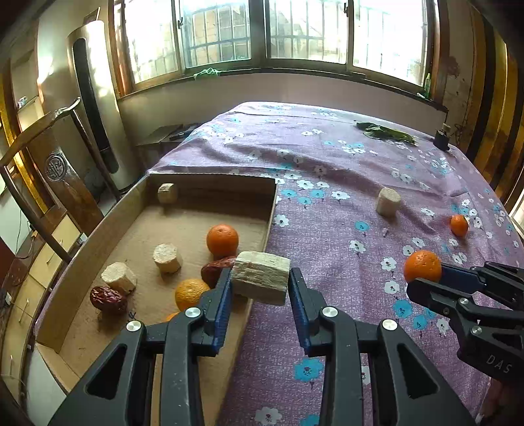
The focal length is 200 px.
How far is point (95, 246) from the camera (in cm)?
18.7
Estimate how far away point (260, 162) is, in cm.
35.4
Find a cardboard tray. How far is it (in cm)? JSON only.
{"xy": [88, 242], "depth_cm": 17.8}
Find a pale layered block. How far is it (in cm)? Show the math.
Position in the image: (261, 277)
Endpoints: (231, 272), (288, 281)
Size in the image = sqrt((288 - 231)^2 + (281 - 272)^2) = 58 px
Physical size ≈ 3.1 cm
Depth = focal length * physical size / size in the image = 200 * 3.1 / 58 = 10.7 cm
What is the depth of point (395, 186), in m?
0.291
